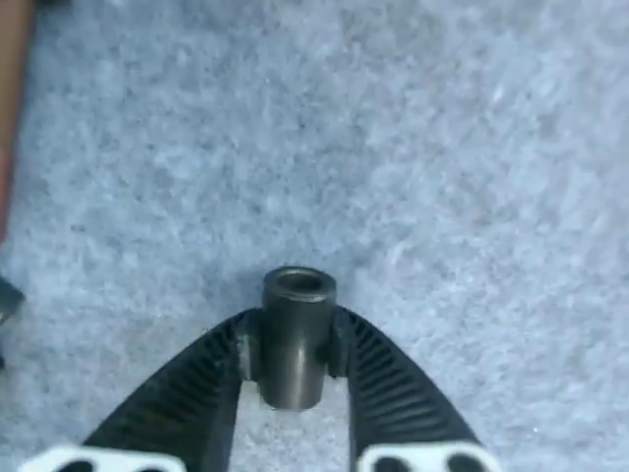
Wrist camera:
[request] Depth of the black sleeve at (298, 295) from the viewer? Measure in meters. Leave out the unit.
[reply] 0.11
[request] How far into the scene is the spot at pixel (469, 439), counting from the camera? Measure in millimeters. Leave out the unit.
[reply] 81
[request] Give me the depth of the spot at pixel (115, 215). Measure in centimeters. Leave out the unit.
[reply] 12
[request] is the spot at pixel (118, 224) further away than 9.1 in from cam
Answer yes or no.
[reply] no
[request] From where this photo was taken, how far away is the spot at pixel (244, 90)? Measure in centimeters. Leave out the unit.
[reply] 11
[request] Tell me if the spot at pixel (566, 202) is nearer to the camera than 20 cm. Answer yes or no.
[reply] yes
